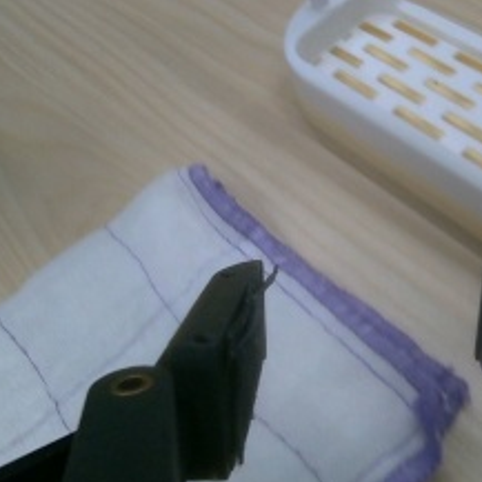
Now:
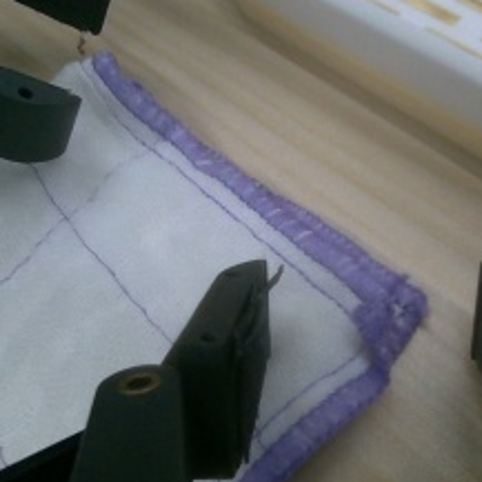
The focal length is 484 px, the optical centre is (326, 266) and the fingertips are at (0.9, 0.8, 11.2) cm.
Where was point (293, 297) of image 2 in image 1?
[360, 385]
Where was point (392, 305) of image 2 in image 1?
[441, 393]
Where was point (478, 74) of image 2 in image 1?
out of view
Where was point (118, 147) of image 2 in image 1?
[209, 245]
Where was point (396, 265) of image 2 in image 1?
[442, 358]
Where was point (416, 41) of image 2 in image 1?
[453, 165]
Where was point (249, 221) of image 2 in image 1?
[322, 316]
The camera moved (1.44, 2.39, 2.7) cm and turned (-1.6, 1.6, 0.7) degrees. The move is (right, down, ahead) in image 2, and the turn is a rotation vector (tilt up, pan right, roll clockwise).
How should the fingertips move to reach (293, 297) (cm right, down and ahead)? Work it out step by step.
Match in image 1: (360, 385)
Lens distortion: small
Without the rotation = (360, 385) rotated by (1.6, -1.6, -0.7) degrees = (348, 370)
Shift in y = 370 - 297 = 73 px
Pixels from centre = 370 - 266 = 104 px
Depth = (focal length * move down - pixels from centre * move ahead) / shift = (484 * 2.39 - 104 * 2.7) / 73 = (1156.76 - 280.8) / 73 = 875.96 / 73 = 12.0 cm
Right of the camera = (x - centre x) * depth / focal length = (293 - 326) * 12.0 / 484 = -0.8 cm
Down from the camera = (y - centre y) * depth / focal length = (297 - 266) * 12.0 / 484 = 0.8 cm
Offset = (right, down, depth) - fingertips = (-0.8, 0.8, 12.0) - (0.9, 0.8, 11.2) = (-1.7, 0.0, 0.8) cm
If I closed now, would that point be between the fingertips? maybe
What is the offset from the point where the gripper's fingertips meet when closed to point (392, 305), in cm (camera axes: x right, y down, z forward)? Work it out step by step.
Match in image 1: (441, 393)
Lens distortion: small
Without the rotation = (441, 393) rotated by (1.6, -1.6, -0.7) degrees = (428, 377)
Shift in y = 377 - 305 = 72 px
Pixels from centre = 377 - 266 = 111 px
Depth = (focal length * move down - pixels from centre * move ahead) / shift = (484 * 2.39 - 111 * 2.7) / 72 = (1156.76 - 299.7) / 72 = 857.06 / 72 = 11.9 cm
Right of the camera = (x - centre x) * depth / focal length = (392 - 326) * 11.9 / 484 = 1.6 cm
Down from the camera = (y - centre y) * depth / focal length = (305 - 266) * 11.9 / 484 = 1.0 cm
Offset = (right, down, depth) - fingertips = (1.6, 1.0, 11.9) - (0.9, 0.8, 11.2) = (0.7, 0.2, 0.7) cm
If I closed now, would that point be between the fingertips? maybe
